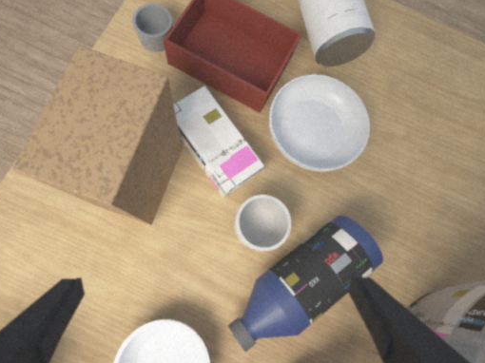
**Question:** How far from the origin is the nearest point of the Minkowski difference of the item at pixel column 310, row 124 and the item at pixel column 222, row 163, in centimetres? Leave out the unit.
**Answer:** 2.6

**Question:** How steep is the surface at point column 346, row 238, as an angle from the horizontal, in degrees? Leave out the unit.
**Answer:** 28

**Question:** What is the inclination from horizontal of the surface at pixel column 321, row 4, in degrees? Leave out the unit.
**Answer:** 48

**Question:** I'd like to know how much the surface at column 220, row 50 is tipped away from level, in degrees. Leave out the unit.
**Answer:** 0

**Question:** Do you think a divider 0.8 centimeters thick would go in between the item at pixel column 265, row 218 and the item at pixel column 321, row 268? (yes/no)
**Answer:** Yes.

